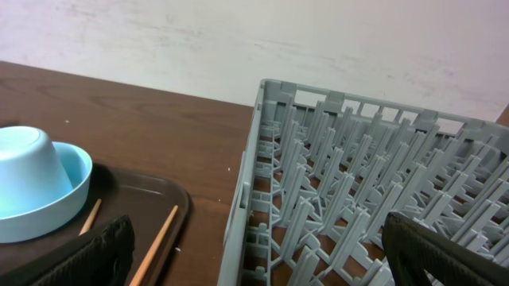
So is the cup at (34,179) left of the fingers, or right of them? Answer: Left
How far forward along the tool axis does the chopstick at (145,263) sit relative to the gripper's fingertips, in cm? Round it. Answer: About 10 cm
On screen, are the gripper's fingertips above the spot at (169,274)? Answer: Yes
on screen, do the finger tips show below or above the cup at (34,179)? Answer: Below
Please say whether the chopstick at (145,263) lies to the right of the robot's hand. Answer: No
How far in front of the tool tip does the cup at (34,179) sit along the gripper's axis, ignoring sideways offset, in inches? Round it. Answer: About 5 in
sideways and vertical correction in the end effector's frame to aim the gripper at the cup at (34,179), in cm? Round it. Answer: Left 20 cm, down 6 cm
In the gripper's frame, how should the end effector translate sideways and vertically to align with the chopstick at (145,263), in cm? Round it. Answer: Left 10 cm, down 13 cm
